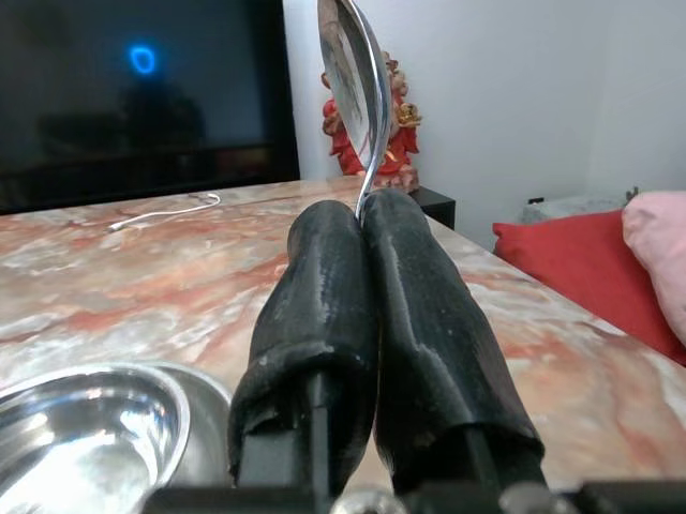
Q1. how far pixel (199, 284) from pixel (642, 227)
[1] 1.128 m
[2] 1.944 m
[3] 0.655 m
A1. 3

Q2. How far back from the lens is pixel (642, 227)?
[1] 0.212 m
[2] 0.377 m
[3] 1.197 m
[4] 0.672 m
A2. 4

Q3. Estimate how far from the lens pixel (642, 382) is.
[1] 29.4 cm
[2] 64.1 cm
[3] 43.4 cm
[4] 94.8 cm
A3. 1

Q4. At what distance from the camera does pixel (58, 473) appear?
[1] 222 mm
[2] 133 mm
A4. 1

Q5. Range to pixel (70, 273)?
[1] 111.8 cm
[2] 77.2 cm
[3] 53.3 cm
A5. 3

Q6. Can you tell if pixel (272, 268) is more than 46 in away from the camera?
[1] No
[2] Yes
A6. 1

